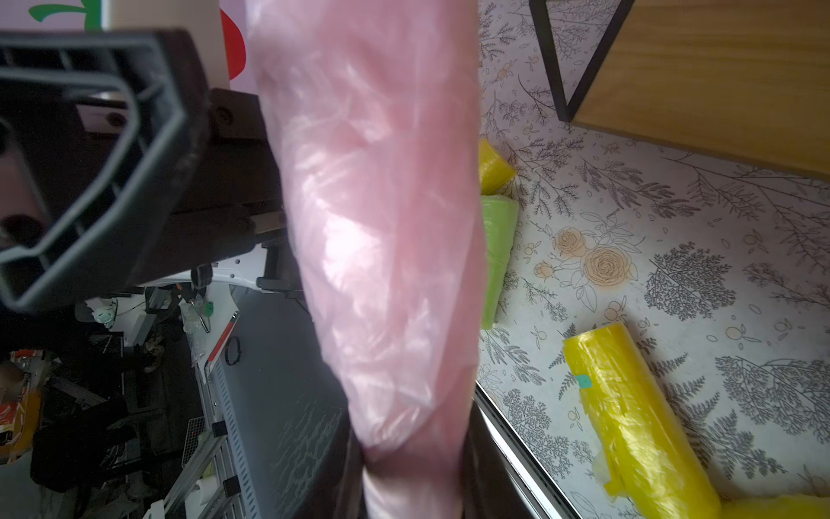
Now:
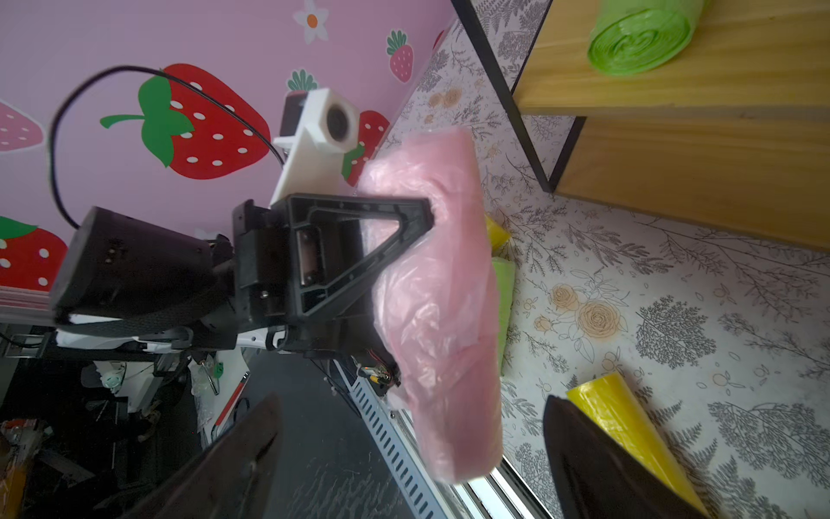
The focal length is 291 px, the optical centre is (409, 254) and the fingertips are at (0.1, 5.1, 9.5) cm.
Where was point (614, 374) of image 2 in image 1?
[618, 324]
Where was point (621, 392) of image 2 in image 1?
[624, 343]
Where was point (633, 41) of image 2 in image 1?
out of view
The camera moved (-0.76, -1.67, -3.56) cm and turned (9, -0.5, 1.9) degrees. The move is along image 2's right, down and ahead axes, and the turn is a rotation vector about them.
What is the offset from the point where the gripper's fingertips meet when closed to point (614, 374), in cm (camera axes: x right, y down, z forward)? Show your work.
Match in image 1: (618, 324)
Lens distortion: small
Corrected for the turn = (618, 324) rotated by (-9, 0.5, -1.9) degrees = (636, 368)
Shift in x = 636 − 614 = 22 px
Pixels from centre = 636 − 409 = 227 px
Depth = (focal length × move right − pixels from centre × move ahead) ÷ shift = (291 × (-0.76) − 227 × (-3.56)) ÷ 22 = (-221.16 − (-808.12)) ÷ 22 = 586.96 ÷ 22 = 26.7 cm
Right of the camera ≈ 18.9 cm
Down from the camera ≈ 10.3 cm
From the fingertips = (right, down, depth) − fingertips = (18.9, 10.3, 26.7) − (0.1, 5.1, 9.5) = (18.8, 5.2, 17.2) cm
Between the fingers? no
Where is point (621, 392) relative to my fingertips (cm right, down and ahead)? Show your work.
Match in image 1: (624, 343)
Lens distortion: small
Corrected for the turn = (624, 343) rotated by (-9, 0.5, -1.9) degrees = (645, 389)
Shift in x = 645 − 621 = 24 px
Pixels from centre = 645 − 409 = 236 px
Depth = (focal length × move right − pixels from centre × move ahead) ÷ shift = (291 × (-0.76) − 236 × (-3.56)) ÷ 24 = (-221.16 − (-840.16)) ÷ 24 = 619 ÷ 24 = 25.8 cm
Right of the camera ≈ 18.9 cm
Down from the camera ≈ 11.5 cm
From the fingertips = (right, down, depth) − fingertips = (18.9, 11.5, 25.8) − (0.1, 5.1, 9.5) = (18.8, 6.4, 16.3) cm
Between the fingers? no
